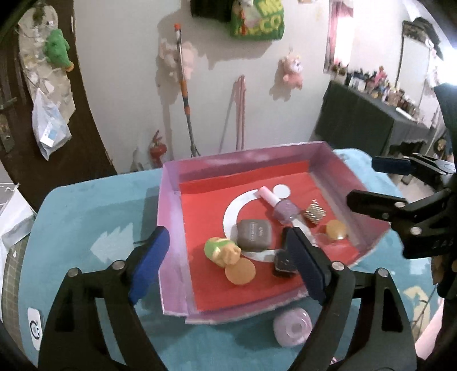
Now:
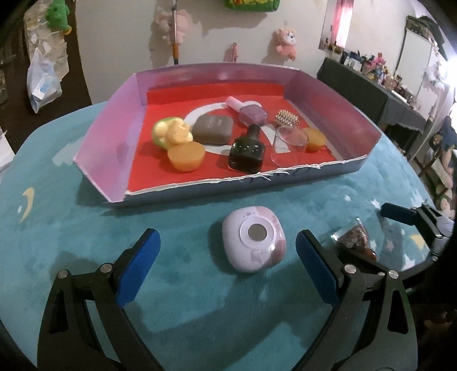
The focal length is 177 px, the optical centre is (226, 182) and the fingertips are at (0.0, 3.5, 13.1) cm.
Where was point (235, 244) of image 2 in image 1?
[283, 337]
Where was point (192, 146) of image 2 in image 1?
[244, 265]
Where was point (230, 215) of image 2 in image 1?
[278, 318]
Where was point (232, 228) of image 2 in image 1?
[280, 329]
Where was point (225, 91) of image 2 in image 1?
[256, 176]
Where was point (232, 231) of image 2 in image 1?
[281, 331]
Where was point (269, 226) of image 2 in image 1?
[303, 323]
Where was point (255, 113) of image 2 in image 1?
[288, 211]
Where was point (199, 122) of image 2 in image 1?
[242, 230]
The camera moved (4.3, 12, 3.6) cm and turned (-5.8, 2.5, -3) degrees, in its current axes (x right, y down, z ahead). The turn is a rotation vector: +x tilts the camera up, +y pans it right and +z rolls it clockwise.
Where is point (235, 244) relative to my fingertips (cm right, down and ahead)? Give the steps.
Same point in image 1: (283, 337)
Lens distortion: too large to triangulate
Depth by eye: about 11.5 cm
Right of the camera: about 0.6 cm
Down from the camera: about 4.3 cm
Offset = (right, down, depth) - fingertips = (0.6, 4.3, 11.5) - (0.0, 3.5, 13.1) = (0.6, 0.8, -1.6) cm
Between the fingers? yes
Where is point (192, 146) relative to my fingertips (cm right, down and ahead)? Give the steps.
Same point in image 1: (244, 265)
Lens distortion: too large to triangulate
Depth by eye: about 17.7 cm
Right of the camera = (x - centre x) * depth / focal length = (192 - 226) * 17.7 / 177 = -3.4 cm
Down from the camera = (y - centre y) * depth / focal length = (146 - 182) * 17.7 / 177 = -3.6 cm
Offset = (right, down, depth) - fingertips = (-3.4, -3.6, 17.7) - (0.0, 3.5, 13.1) = (-3.4, -7.1, 4.6) cm
Between the fingers? no
